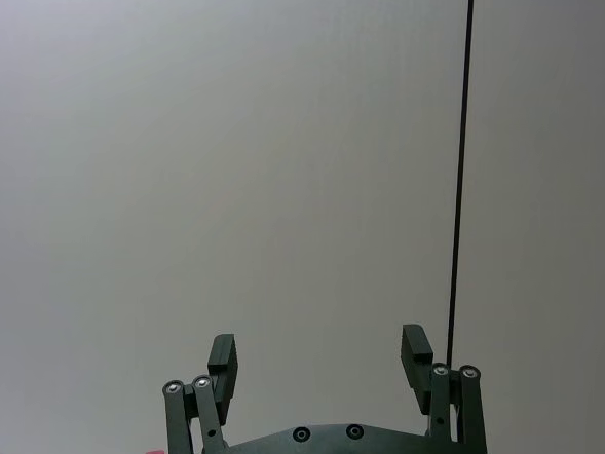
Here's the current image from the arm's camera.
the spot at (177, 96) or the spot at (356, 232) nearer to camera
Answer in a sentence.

Of the two, the spot at (177, 96) and the spot at (356, 232), the one nearest the camera is the spot at (356, 232).

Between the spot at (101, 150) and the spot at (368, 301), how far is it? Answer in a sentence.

The vector from the spot at (368, 301) to the spot at (101, 150) has a length of 339mm.

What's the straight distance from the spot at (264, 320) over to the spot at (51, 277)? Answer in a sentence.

A string stretched from the spot at (264, 320) to the spot at (51, 277) would measure 277mm.

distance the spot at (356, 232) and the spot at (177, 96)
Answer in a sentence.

The direct distance between the spot at (356, 232) and the spot at (177, 96) works out to 237mm.

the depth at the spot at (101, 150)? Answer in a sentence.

Relative to the camera, the spot at (101, 150) sits at a depth of 459mm.

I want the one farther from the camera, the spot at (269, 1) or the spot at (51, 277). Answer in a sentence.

From the camera's viewpoint, the farther of the spot at (269, 1) and the spot at (51, 277) is the spot at (51, 277).

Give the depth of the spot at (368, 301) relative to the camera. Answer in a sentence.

In camera coordinates, the spot at (368, 301) has a depth of 360mm.

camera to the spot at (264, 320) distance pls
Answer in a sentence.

The spot at (264, 320) is at a depth of 394mm.

